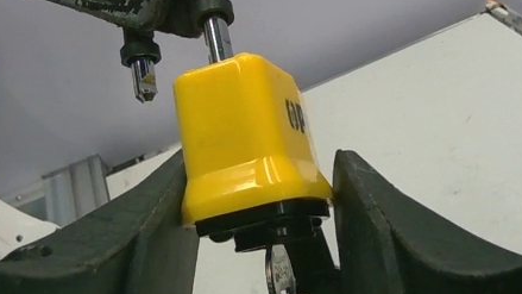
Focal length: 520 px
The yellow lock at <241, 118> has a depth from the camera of 11 centimeters.
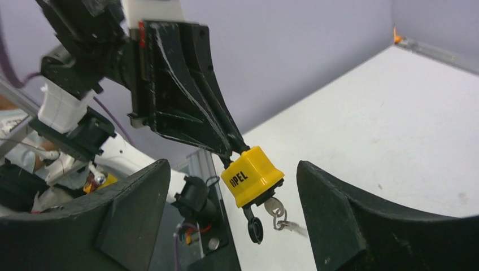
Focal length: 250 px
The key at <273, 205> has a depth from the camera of 20 centimeters.
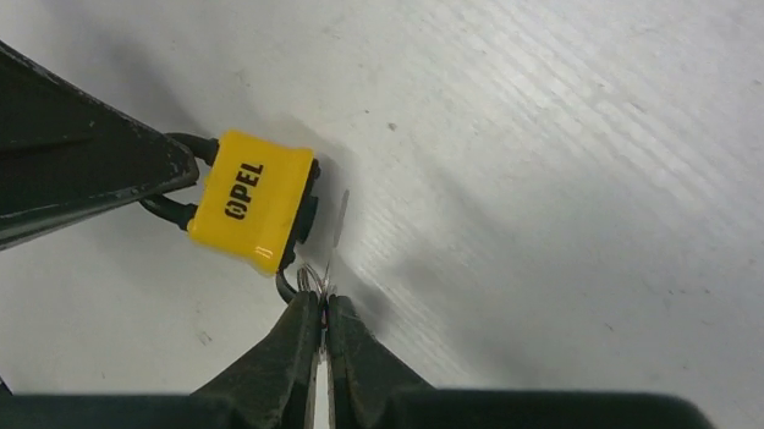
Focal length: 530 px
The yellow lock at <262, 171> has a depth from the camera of 19 centimeters.
